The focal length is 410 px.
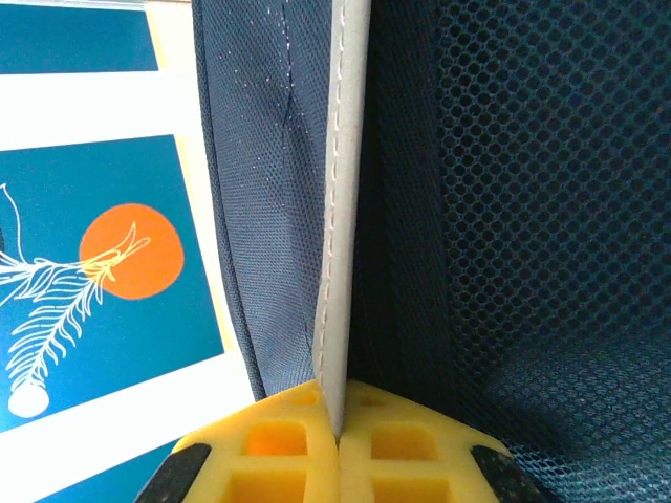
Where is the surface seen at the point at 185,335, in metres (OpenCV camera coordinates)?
(-0.265, 0.155, 0.739)

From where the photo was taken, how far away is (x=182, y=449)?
0.204 feet

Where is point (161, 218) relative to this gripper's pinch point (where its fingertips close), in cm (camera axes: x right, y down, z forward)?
(-29.8, -8.9, 61.9)

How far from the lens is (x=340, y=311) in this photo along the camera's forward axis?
70 millimetres

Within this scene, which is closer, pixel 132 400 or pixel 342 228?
pixel 342 228

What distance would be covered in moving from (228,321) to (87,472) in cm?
33.1

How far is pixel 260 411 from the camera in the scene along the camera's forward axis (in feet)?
0.241

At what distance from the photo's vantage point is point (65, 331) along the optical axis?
649 millimetres

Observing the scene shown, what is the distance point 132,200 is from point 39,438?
40.3 centimetres

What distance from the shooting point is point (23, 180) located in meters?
0.614

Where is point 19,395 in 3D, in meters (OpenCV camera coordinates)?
(-0.481, 0.224, 0.625)

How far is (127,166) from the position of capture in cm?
68.3

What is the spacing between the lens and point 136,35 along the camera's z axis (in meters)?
0.684

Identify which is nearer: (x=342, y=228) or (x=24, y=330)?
(x=342, y=228)

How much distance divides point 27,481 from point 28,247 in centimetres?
36.6

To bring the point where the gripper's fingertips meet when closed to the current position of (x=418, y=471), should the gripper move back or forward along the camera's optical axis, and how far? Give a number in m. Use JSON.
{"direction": "back", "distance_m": 0.035}

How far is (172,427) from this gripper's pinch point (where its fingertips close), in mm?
764

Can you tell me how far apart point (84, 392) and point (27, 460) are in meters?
0.121

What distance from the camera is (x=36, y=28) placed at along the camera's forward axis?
61.5 cm

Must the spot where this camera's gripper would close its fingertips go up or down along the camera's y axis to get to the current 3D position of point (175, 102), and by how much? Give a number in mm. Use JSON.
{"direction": "up", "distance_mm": 294}

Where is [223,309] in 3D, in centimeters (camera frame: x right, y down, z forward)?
(-20.3, 11.2, 77.1)

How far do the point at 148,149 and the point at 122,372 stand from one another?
383 millimetres

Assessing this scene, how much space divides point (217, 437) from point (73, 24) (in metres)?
0.791

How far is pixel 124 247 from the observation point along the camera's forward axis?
68.5 cm

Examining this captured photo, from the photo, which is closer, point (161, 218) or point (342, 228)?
point (342, 228)
